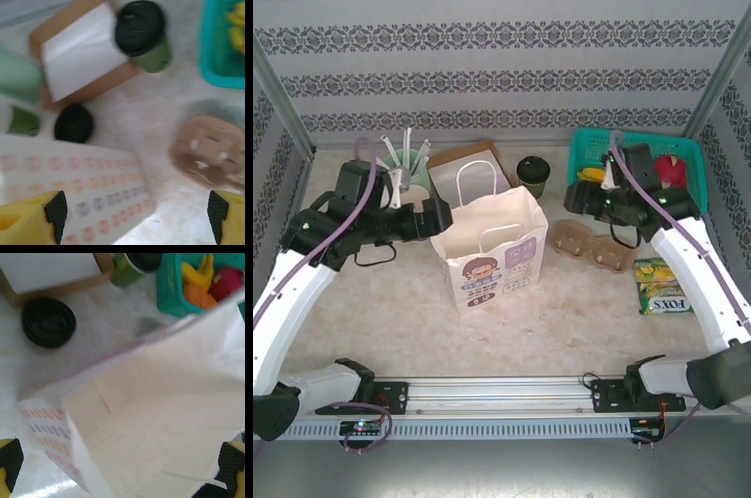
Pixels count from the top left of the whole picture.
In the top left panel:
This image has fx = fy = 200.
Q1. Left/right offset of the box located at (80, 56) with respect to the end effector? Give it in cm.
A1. Left 12.5 cm

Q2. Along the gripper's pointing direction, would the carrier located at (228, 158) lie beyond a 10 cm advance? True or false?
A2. True

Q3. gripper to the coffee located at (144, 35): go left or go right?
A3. Right

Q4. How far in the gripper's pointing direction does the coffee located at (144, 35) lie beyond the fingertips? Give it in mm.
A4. About 235 mm

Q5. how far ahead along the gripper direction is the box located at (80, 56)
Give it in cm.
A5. About 40.5 cm

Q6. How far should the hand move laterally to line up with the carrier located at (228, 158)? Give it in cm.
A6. Right 14.5 cm

